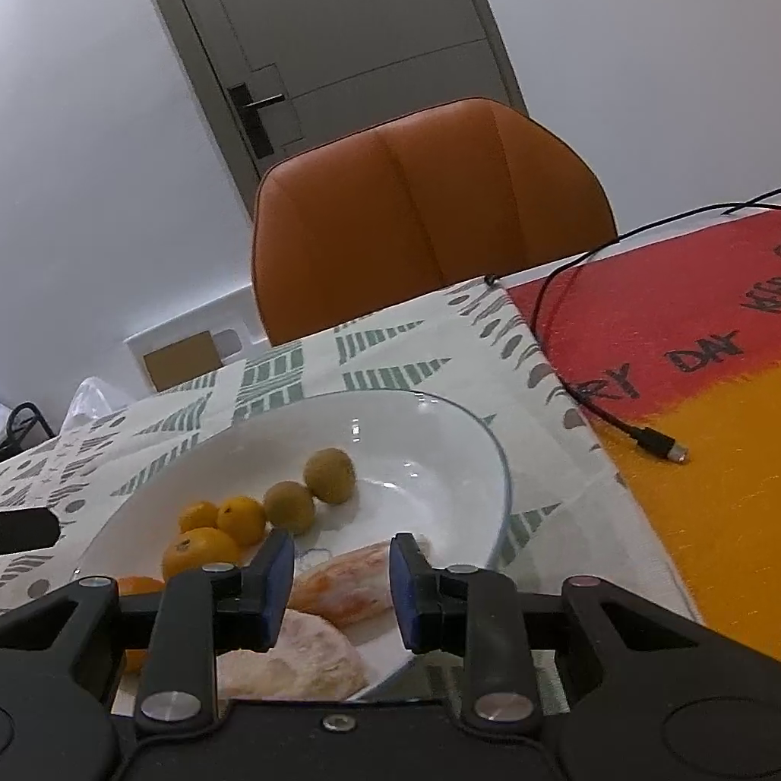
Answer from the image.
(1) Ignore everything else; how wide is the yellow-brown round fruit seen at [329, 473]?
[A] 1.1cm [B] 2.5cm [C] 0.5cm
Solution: B
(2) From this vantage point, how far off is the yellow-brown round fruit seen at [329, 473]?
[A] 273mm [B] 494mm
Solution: A
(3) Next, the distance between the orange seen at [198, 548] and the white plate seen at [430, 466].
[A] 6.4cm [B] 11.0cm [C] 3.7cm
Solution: B
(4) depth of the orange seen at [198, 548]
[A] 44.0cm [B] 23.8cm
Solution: B
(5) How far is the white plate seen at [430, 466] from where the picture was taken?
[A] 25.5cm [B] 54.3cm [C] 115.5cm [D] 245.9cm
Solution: A
